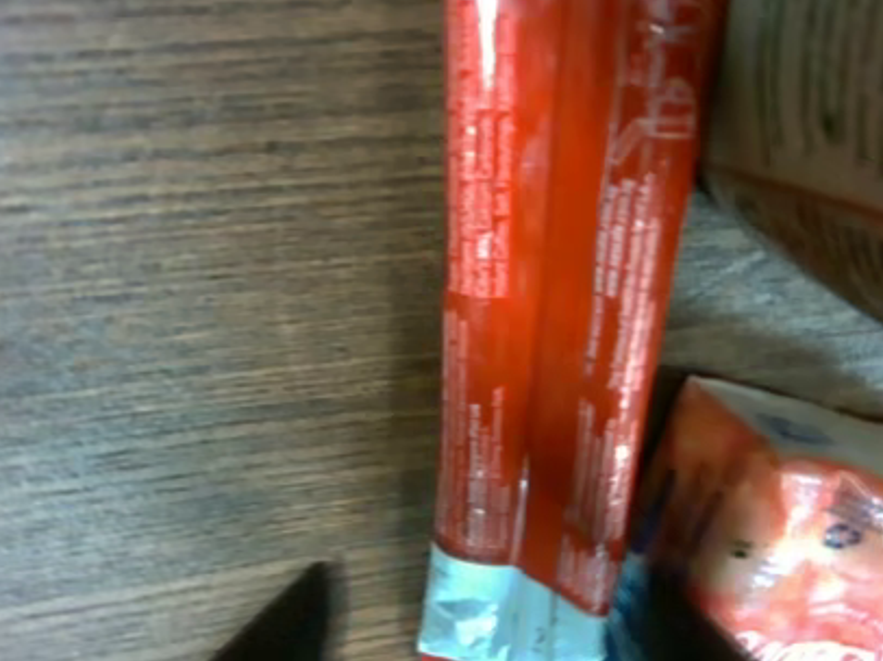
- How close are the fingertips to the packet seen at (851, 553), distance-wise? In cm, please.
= 4.7
